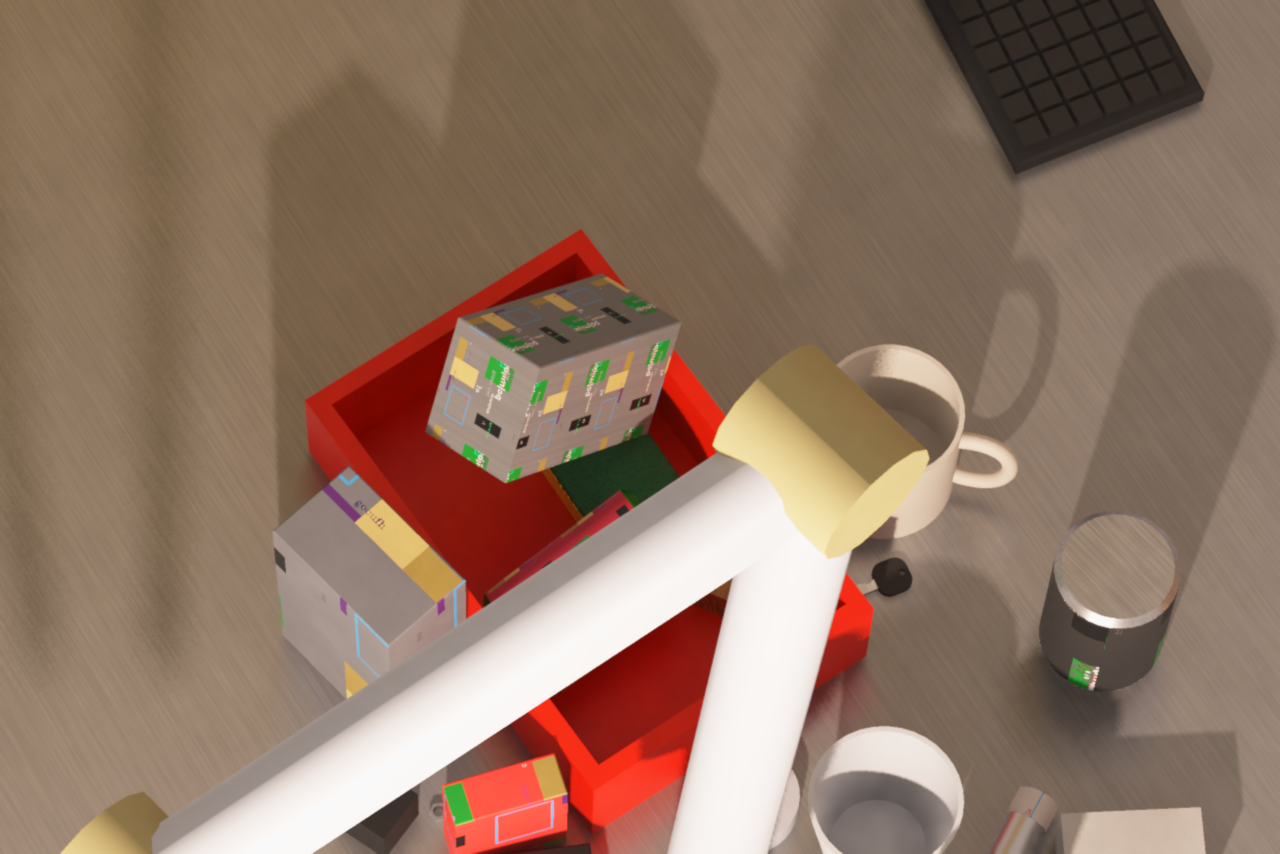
estimated depth of the point at 133,843 (meters): 2.64
Distance (the can at 1109,601, the box at 507,809) (meters): 0.37
viewer distance to the can at 1109,601 (meters): 3.23
camera range to the point at 658,636 (meters): 3.33
sensor-to-key at 888,578 distance (meters): 3.34
the key at 888,578 ↔ the point at 133,843 distance (meters): 0.81
depth reading for the box at 507,809 (meters): 3.19
